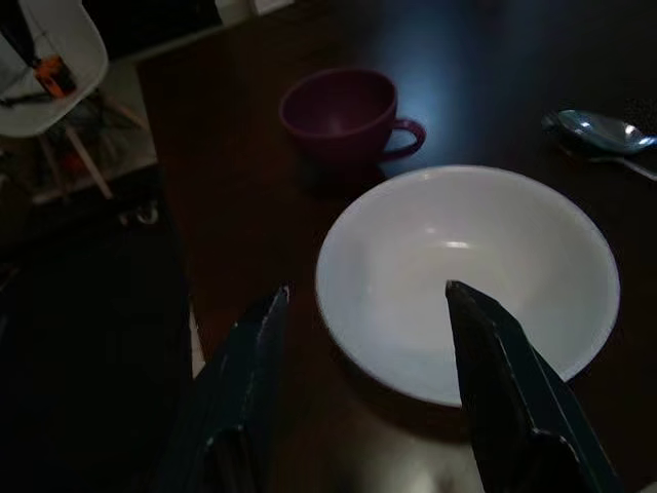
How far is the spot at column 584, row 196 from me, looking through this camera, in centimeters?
About 30.0 cm.
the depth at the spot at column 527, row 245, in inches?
Close to 9.7 in.
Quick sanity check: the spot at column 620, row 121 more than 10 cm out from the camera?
yes
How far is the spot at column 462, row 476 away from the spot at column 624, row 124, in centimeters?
Just about 28.4 cm.
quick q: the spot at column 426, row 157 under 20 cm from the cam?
no
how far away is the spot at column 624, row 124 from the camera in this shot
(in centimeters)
Its depth is about 31.7 cm.
